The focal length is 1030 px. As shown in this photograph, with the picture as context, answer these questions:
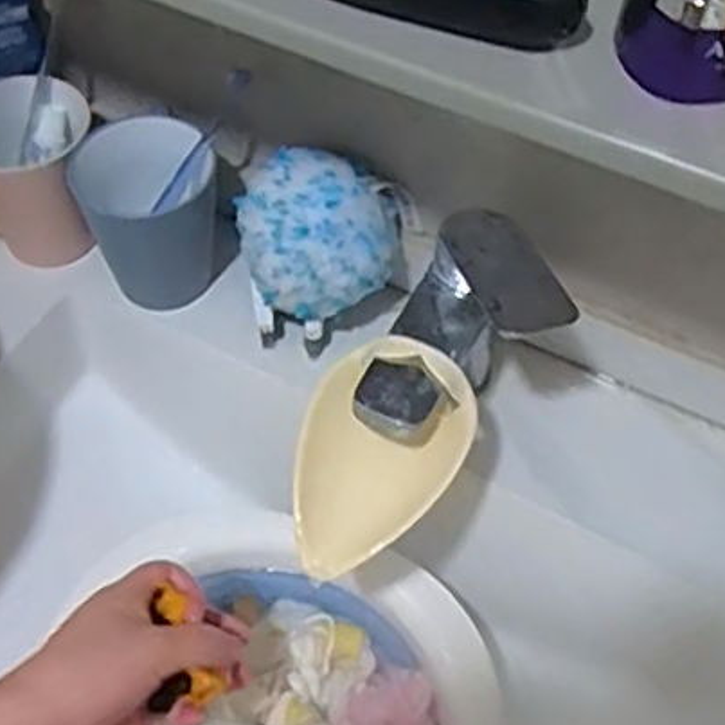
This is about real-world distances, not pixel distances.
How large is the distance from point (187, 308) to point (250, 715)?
0.285 m

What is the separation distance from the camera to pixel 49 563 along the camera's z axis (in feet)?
2.533

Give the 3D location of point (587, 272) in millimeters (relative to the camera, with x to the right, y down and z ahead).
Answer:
(144, -58, 664)

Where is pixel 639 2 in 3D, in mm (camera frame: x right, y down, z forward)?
(109, -142, 405)

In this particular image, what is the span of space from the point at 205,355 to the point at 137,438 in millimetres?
83

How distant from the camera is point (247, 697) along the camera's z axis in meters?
0.610

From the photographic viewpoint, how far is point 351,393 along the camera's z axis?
1.773ft

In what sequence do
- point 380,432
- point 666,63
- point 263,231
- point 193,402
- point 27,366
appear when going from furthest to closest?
point 193,402 → point 27,366 → point 263,231 → point 380,432 → point 666,63

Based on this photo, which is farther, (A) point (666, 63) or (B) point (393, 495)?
(B) point (393, 495)

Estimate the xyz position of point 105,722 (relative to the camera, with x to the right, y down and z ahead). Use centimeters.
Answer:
(-11.2, 15.6, 45.1)

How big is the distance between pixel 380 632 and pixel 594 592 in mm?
138

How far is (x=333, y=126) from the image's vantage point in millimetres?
680

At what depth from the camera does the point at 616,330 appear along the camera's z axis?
66.0 cm

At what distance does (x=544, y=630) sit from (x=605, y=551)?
6.4 cm

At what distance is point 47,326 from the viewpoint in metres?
0.699

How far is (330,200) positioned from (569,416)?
0.687 ft

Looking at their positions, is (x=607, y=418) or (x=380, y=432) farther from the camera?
(x=607, y=418)

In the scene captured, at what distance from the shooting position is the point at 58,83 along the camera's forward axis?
69.0 cm

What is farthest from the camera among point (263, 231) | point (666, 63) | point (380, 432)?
point (263, 231)

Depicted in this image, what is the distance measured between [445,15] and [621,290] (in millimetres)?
274

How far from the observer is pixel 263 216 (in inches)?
24.29

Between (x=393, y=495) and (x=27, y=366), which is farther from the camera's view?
(x=27, y=366)

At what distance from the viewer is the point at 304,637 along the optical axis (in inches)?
24.66
